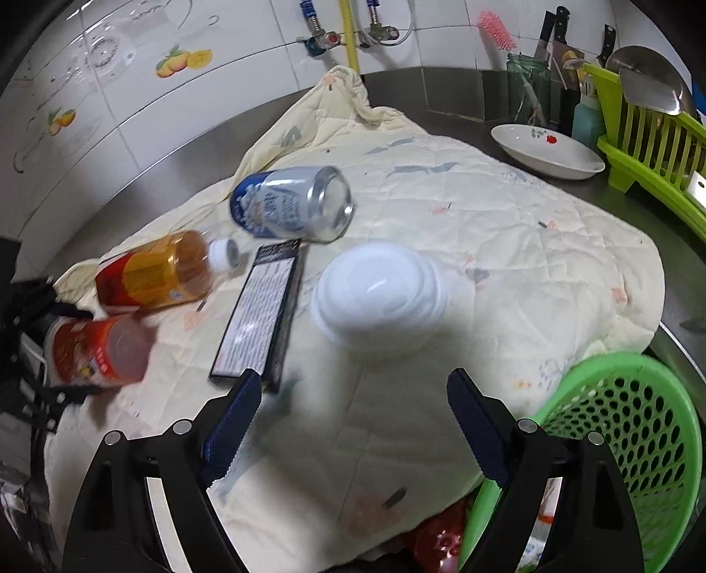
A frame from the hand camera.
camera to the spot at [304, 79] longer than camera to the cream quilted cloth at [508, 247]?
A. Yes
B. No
A.
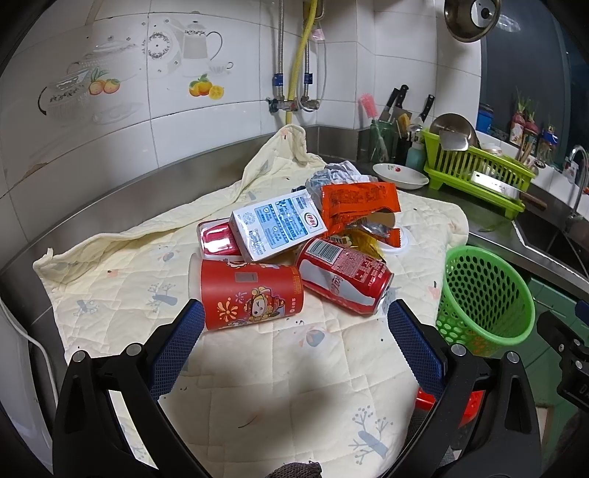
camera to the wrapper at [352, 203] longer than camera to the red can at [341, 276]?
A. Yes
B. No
A.
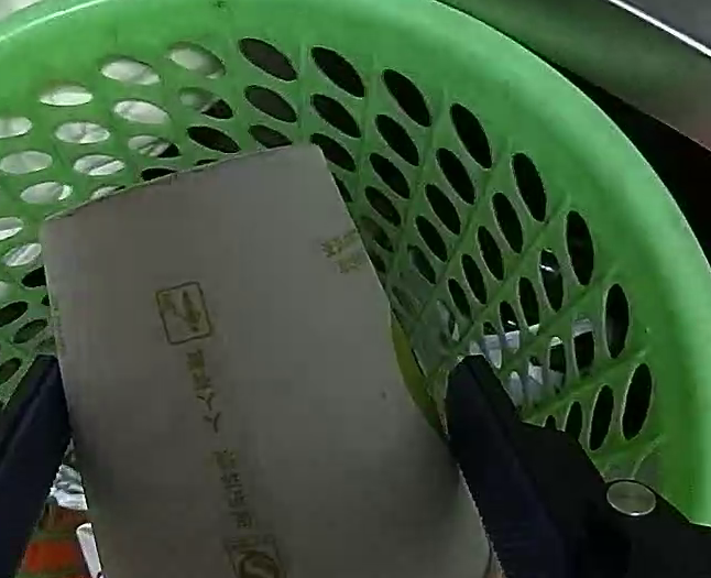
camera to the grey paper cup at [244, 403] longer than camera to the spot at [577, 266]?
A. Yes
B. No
B.
